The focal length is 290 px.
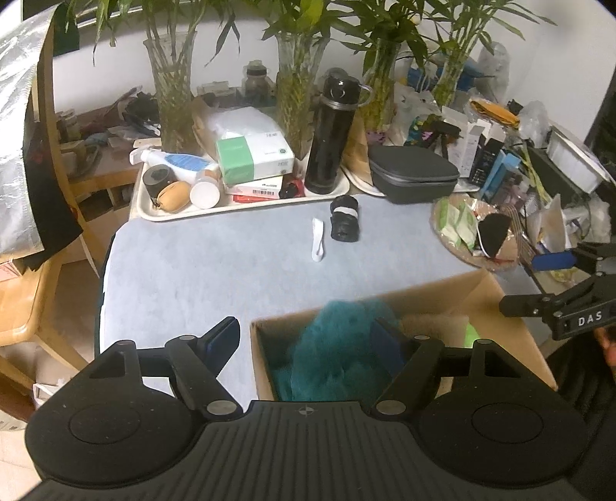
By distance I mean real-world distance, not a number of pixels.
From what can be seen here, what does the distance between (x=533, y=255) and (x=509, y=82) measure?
108.4cm

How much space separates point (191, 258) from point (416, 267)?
380 millimetres

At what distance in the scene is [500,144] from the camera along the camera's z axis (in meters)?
0.568

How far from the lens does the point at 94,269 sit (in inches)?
25.76

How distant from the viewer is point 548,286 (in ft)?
1.656

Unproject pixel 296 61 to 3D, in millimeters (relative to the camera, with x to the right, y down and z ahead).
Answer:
(-17, -379, 461)

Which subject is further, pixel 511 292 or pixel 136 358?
pixel 511 292

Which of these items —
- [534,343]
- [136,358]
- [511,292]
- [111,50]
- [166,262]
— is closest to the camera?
[136,358]

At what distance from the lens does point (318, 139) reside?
1.599ft

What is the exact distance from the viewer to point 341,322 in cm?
18.5

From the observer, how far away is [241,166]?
0.469 metres

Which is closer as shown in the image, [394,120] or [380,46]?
[380,46]

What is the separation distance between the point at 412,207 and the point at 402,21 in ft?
1.407

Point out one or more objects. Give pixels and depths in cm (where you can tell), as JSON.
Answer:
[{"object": "box", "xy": [266, 358]}, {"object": "teal fluff", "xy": [339, 347], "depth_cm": 17.5}]

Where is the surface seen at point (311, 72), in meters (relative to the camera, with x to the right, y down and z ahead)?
(0.013, -0.372, 0.491)

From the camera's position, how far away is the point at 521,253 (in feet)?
1.735

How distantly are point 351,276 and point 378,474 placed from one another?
1.354ft

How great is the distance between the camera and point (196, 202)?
18.12 inches
